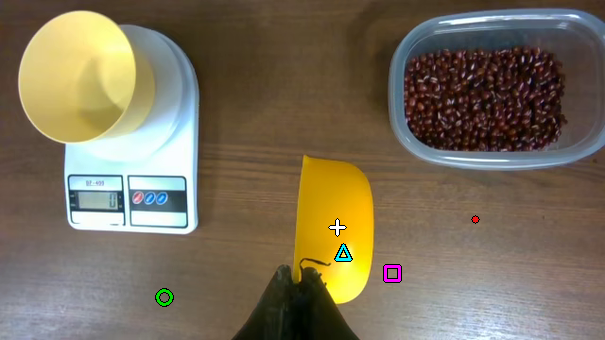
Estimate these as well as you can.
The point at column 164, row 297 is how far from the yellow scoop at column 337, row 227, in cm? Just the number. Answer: 31.1
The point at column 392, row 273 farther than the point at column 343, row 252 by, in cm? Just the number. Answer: 20.0
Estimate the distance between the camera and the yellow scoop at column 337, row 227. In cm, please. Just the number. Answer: 10.8
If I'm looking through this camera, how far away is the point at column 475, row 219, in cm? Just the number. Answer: 30.0
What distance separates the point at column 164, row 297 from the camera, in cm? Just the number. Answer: 34.2
